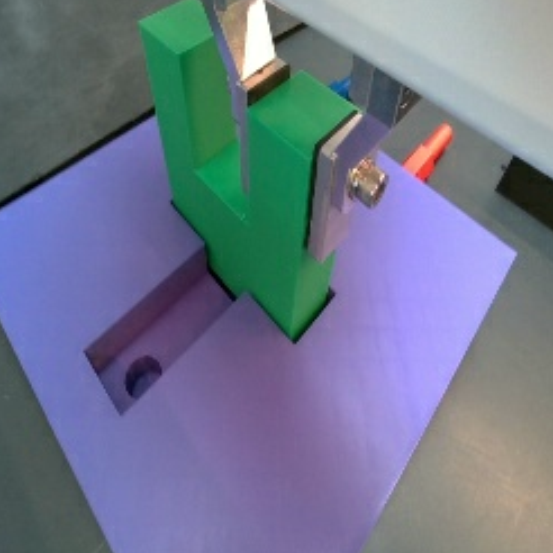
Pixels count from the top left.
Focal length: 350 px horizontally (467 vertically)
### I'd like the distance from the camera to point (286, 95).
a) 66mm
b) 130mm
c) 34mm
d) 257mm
b) 130mm

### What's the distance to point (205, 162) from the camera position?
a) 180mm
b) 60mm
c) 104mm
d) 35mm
a) 180mm

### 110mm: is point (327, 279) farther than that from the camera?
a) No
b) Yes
b) Yes

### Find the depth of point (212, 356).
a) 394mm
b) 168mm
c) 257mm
b) 168mm

